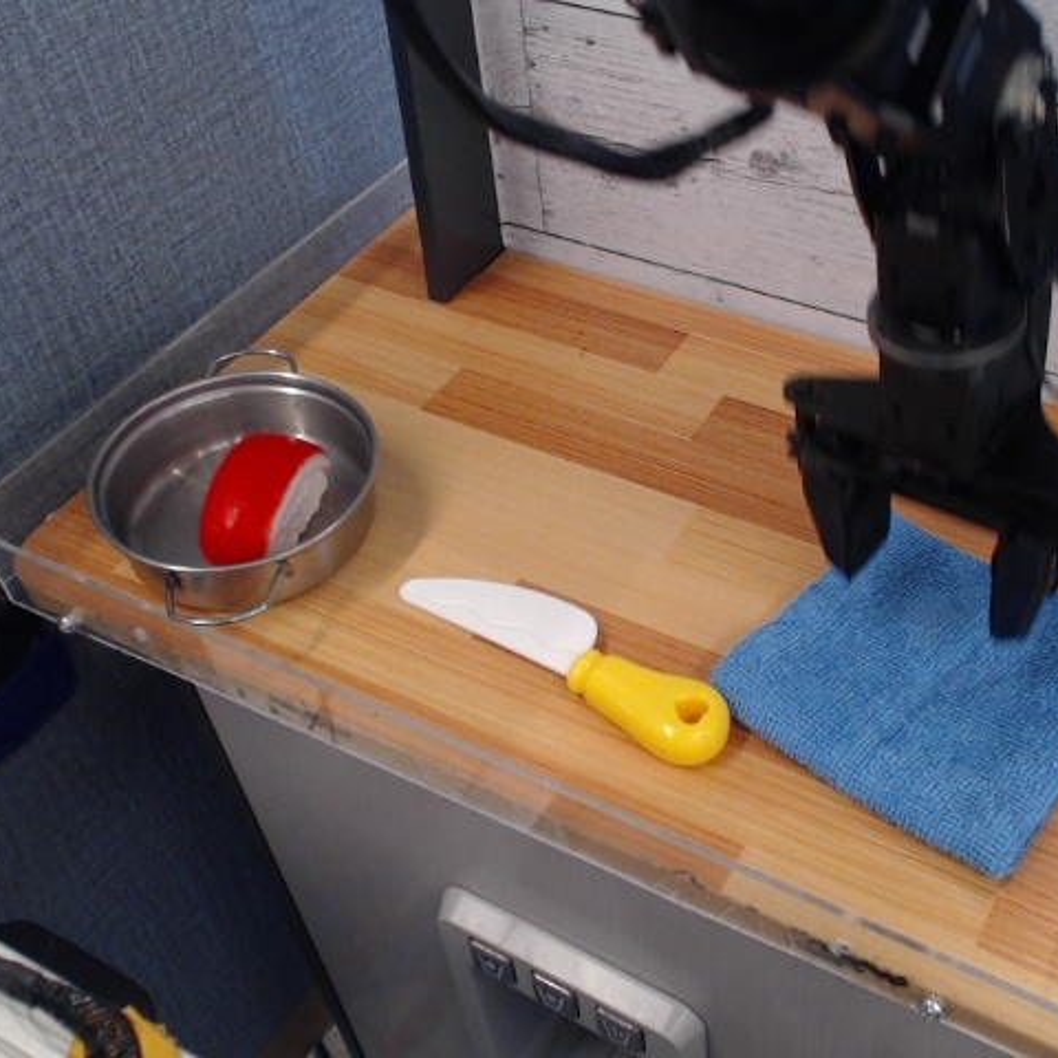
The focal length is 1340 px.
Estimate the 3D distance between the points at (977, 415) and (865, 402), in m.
0.048
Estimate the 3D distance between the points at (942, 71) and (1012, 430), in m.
0.136
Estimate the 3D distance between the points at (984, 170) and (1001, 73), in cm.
2.1
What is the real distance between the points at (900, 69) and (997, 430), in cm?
13.5
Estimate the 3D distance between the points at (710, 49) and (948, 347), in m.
0.119
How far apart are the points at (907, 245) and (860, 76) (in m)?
0.079
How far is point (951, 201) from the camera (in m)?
0.319
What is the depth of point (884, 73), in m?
0.253
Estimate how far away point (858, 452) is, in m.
0.403
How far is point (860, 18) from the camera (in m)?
0.222
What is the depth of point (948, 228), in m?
0.313
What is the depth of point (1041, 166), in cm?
30.1
